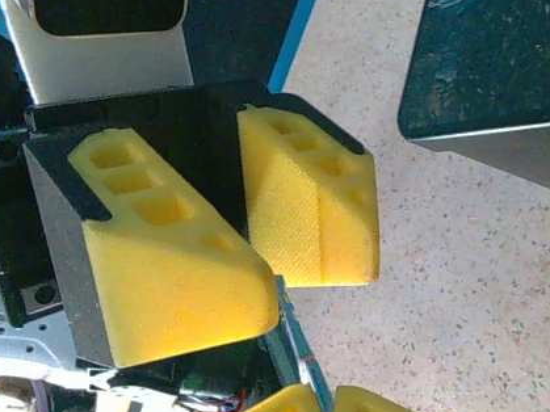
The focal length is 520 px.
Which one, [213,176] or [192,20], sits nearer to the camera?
[213,176]

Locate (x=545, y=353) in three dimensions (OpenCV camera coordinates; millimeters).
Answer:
(115, 63, 207)

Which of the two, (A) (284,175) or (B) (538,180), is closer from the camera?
(A) (284,175)

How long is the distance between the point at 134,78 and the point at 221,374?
1.160 ft

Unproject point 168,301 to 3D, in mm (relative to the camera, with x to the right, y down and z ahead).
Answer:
(-21, 19, 103)

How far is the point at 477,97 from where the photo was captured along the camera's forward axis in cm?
16.0

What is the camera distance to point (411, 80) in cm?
19.9

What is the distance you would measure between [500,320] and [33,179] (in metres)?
0.206

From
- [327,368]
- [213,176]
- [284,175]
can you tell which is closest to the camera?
[284,175]

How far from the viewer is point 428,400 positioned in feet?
0.868

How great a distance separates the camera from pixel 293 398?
83mm

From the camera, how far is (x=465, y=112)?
164 millimetres

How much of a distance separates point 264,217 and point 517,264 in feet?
0.474

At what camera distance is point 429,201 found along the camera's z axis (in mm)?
308

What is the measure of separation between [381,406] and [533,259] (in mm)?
178

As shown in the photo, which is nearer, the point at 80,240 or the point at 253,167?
the point at 80,240

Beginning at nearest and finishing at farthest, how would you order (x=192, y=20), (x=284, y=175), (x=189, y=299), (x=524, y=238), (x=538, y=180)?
(x=189, y=299)
(x=284, y=175)
(x=538, y=180)
(x=524, y=238)
(x=192, y=20)

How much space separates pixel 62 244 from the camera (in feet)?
0.384

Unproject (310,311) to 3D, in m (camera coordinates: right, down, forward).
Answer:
(0.029, 0.086, 0.417)

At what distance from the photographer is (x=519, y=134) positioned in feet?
0.480

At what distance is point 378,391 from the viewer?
0.307 m

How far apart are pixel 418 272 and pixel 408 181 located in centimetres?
6.5

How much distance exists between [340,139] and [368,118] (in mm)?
270
